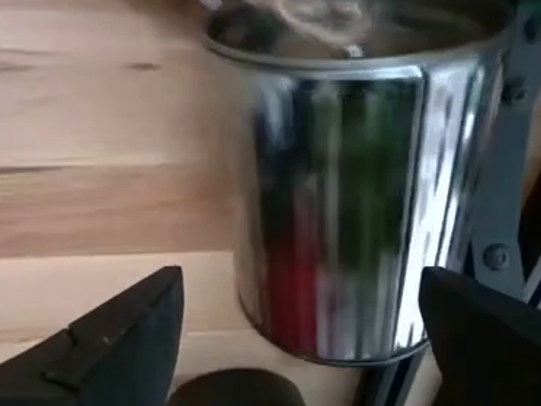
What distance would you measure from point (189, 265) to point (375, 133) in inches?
4.79

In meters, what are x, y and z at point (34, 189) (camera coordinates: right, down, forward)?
(-0.091, -0.005, 0.179)

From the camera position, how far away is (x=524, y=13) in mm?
134

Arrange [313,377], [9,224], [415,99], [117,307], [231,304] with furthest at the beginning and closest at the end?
1. [313,377]
2. [231,304]
3. [9,224]
4. [415,99]
5. [117,307]

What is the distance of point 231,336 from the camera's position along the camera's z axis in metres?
0.242

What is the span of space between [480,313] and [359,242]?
0.053 meters

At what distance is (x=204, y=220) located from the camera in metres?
0.196

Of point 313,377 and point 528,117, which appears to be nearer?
point 528,117

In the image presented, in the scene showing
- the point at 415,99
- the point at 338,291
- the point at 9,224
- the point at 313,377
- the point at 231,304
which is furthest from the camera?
the point at 313,377

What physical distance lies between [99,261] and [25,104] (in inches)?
2.92

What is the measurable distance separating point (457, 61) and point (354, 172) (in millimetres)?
35

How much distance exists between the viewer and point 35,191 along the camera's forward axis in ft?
0.589

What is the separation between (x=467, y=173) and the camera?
0.133 m

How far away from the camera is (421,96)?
4.38 inches

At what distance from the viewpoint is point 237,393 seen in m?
0.241

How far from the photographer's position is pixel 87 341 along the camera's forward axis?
0.225 feet

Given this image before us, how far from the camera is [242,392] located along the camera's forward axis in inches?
9.55

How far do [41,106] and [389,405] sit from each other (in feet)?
0.739

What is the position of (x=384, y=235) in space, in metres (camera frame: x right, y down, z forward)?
(0.032, 0.009, 0.132)

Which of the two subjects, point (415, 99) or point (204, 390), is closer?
point (415, 99)

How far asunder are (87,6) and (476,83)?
0.114 metres

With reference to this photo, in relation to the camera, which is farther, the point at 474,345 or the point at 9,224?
the point at 9,224

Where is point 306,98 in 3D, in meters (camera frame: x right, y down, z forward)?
(0.009, -0.025, 0.113)
